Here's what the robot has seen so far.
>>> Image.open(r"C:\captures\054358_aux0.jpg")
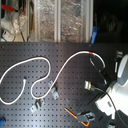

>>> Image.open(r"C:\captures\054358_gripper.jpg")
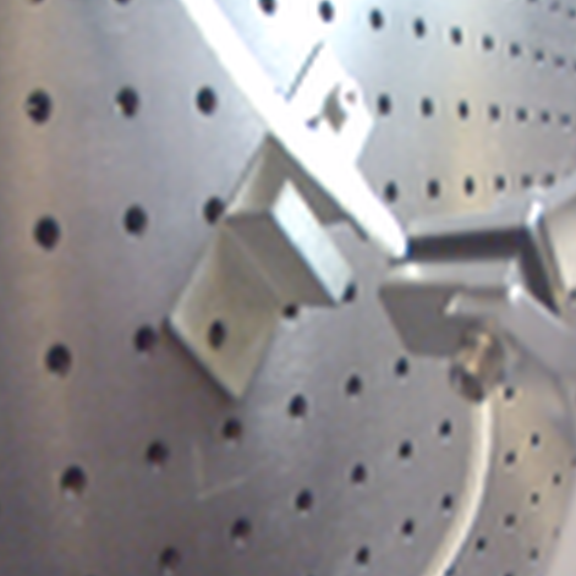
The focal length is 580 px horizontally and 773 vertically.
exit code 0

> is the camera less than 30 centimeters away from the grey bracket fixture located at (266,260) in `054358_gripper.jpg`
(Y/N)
Y
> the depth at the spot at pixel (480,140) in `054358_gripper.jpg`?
25 centimeters
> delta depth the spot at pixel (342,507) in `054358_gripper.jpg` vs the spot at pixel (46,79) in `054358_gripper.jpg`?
6 centimeters
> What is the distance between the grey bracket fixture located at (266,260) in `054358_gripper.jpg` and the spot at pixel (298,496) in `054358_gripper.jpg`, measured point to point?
7 centimeters
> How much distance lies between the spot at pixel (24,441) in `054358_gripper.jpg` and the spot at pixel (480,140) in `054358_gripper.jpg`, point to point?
21 centimeters
